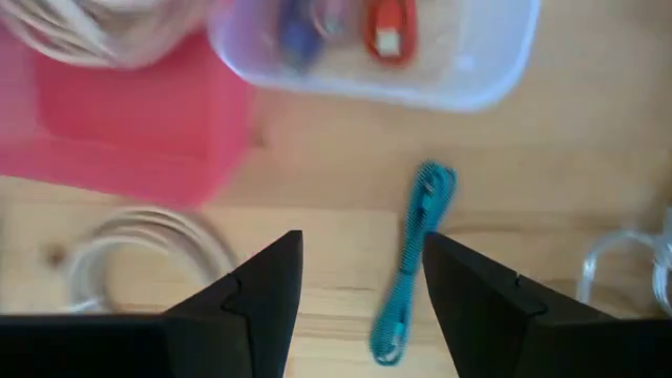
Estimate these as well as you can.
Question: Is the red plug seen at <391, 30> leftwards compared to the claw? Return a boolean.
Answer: false

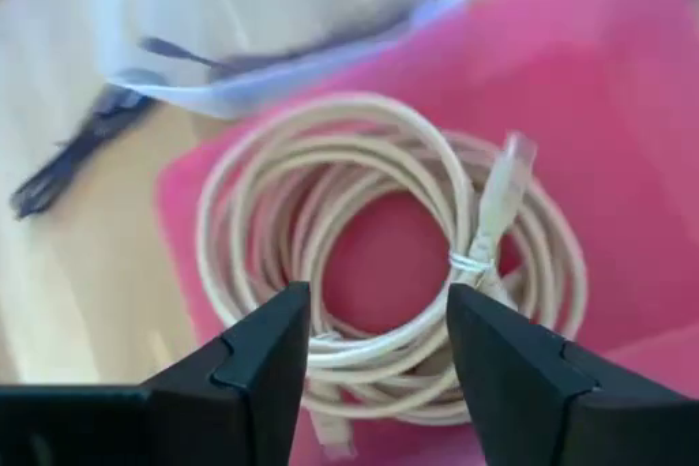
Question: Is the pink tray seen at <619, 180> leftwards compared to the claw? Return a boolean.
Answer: false

